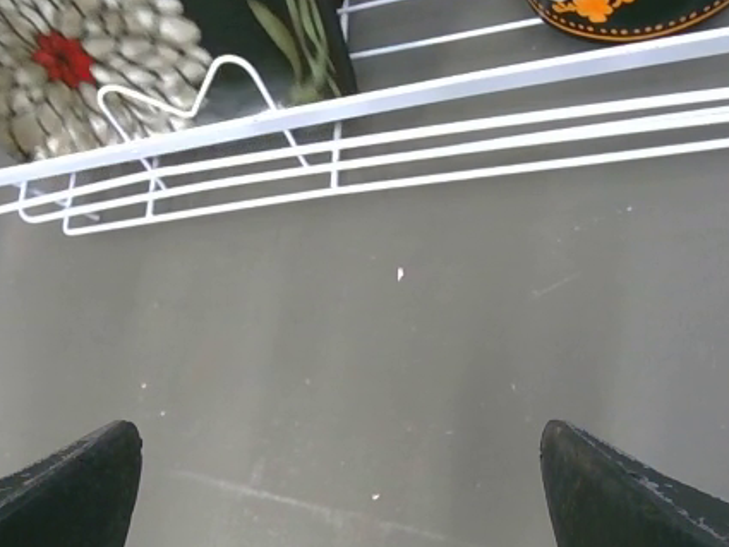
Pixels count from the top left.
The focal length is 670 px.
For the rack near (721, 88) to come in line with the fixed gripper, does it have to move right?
Nope.

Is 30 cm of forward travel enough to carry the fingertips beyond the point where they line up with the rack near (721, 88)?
Yep.

